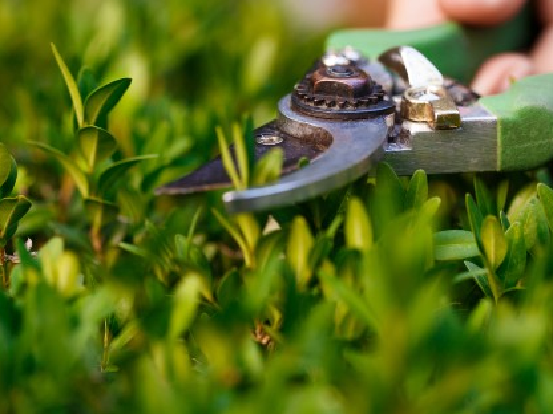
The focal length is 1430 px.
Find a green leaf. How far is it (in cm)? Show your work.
Pixel: (71, 86)
Edges: (52, 43), (83, 125)
Apparent size = √((83 − 52)² + (125 − 43)²) = 88 px
True size ≈ 2.4 cm
Distance from the camera = focal length × true size / apparent size = 1430 × 2.4 / 88 = 39.0 cm
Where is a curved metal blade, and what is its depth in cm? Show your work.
Pixel: (262, 146)
Edges: (157, 193), (327, 143)
Apparent size = √((327 − 157)² + (193 − 143)²) = 177 px
True size ≈ 4.8 cm
Distance from the camera = focal length × true size / apparent size = 1430 × 4.8 / 177 = 38.8 cm
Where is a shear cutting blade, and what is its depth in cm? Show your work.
Pixel: (297, 143)
Edges: (158, 191), (387, 133)
Apparent size = √((387 − 158)² + (191 − 133)²) = 236 px
True size ≈ 6.3 cm
Distance from the camera = focal length × true size / apparent size = 1430 × 6.3 / 236 = 38.2 cm
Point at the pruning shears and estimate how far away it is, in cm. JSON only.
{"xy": [445, 114], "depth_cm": 41.4}
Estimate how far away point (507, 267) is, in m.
0.370
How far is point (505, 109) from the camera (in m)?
0.425
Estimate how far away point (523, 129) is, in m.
0.422
